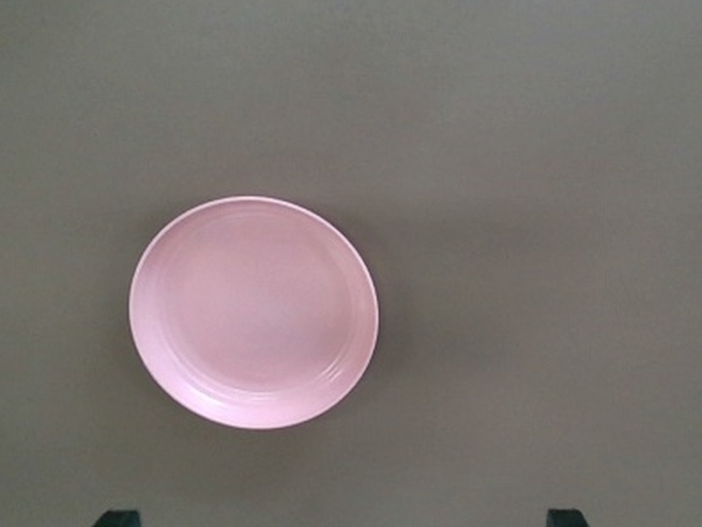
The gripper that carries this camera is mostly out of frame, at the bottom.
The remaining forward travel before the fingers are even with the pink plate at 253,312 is 409 millimeters.
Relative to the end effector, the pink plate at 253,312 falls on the left.
